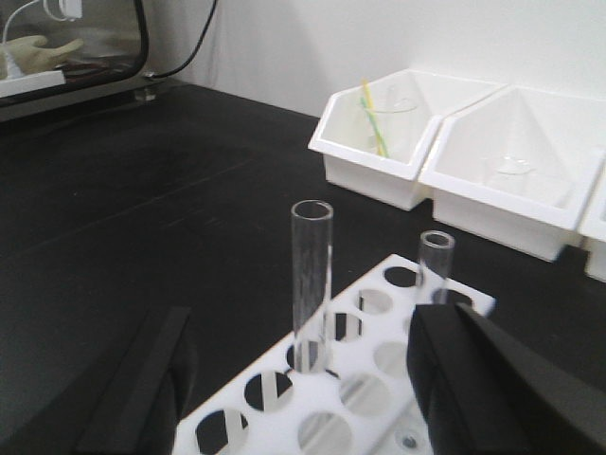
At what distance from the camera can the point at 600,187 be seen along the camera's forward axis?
0.438m

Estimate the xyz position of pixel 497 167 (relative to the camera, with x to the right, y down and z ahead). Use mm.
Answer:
(250, -58, 604)

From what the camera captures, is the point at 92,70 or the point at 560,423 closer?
the point at 560,423

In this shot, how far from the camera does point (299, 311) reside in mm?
202

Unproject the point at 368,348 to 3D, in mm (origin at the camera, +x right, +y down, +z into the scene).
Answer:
(35, 72, 248)

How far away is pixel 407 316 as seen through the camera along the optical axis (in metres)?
0.259

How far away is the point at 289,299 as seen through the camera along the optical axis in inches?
17.92

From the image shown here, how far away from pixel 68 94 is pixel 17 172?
0.220m

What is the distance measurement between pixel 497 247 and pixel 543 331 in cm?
11.9

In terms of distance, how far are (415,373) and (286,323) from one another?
0.328 meters

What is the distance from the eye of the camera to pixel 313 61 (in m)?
0.866

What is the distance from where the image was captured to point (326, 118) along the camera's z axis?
60.9 cm

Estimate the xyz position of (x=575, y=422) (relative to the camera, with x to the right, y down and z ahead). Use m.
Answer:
(0.037, 0.029, 0.064)

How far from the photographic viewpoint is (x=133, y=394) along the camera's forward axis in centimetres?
7.9

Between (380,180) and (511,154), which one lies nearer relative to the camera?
(380,180)

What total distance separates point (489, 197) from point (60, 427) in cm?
46.6

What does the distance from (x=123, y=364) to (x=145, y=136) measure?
33.36 inches

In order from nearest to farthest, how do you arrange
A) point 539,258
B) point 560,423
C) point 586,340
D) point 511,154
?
point 560,423, point 586,340, point 539,258, point 511,154

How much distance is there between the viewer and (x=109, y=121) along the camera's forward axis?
37.27 inches

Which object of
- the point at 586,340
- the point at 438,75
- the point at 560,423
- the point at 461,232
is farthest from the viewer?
the point at 438,75

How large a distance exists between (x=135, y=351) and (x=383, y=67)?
747mm

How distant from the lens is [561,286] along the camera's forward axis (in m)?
0.465

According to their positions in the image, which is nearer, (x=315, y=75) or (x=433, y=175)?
(x=433, y=175)
